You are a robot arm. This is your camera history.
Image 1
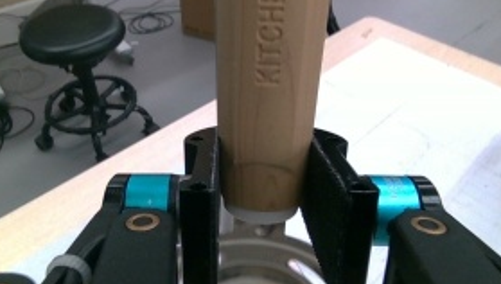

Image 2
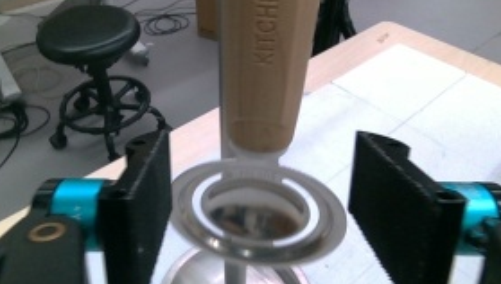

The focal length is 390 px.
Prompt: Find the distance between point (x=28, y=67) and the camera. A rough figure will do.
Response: 1.7 m

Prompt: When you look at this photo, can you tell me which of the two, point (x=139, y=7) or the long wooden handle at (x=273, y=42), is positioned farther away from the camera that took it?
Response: Point (x=139, y=7)

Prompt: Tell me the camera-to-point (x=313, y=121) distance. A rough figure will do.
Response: 0.6 m

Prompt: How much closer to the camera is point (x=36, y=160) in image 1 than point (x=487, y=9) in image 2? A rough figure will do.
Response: 1.0 m

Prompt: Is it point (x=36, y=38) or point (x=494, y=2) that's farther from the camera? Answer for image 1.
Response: Point (x=494, y=2)

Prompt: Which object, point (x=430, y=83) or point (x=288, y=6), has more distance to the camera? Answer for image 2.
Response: Point (x=430, y=83)

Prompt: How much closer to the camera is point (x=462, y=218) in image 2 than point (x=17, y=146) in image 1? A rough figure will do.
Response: 1.3 m

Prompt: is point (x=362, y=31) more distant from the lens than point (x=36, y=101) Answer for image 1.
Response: No

